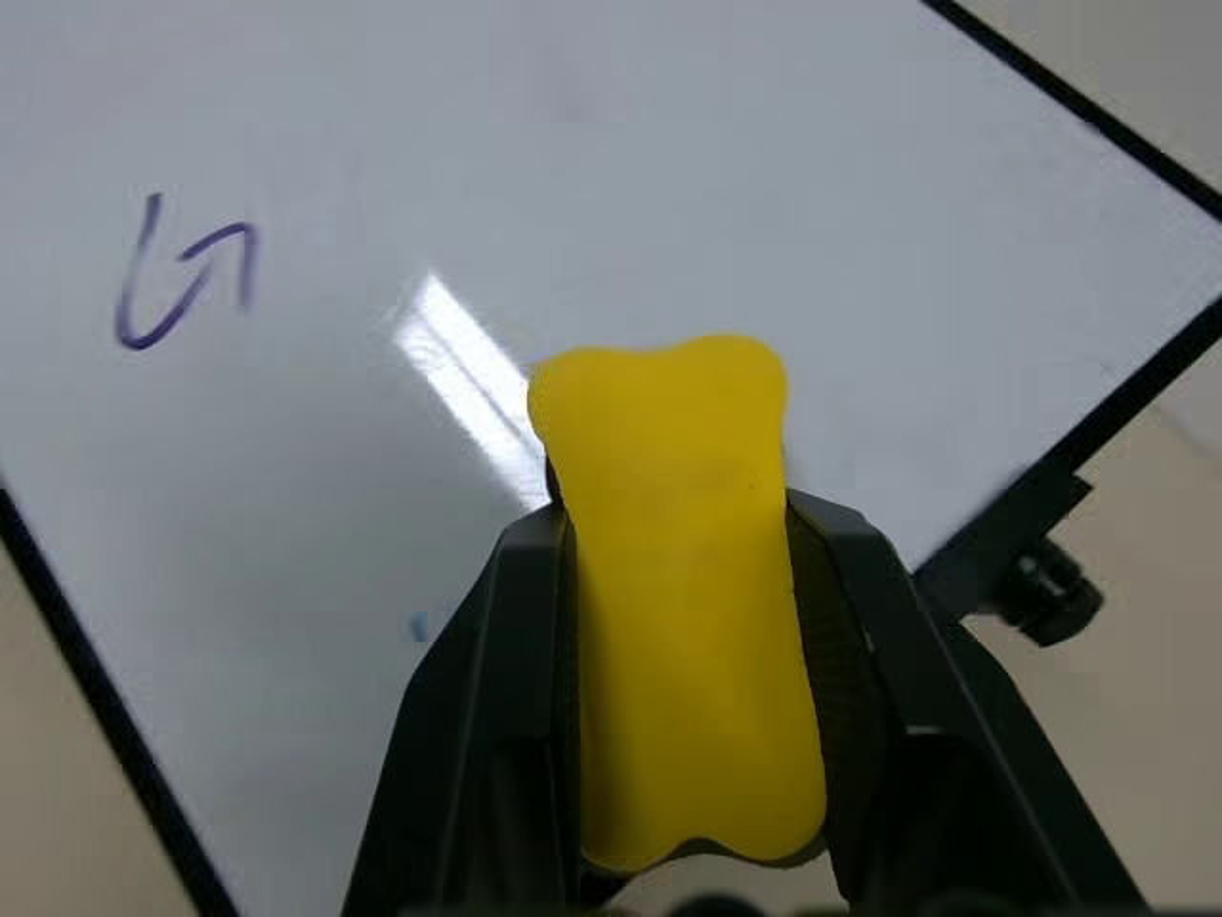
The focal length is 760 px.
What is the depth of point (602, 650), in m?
0.086
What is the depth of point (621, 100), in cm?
14.4
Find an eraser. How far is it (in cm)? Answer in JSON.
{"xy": [676, 595], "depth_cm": 8.8}
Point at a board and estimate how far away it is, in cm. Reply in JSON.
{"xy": [571, 172], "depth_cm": 14.0}
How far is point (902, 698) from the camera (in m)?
0.063
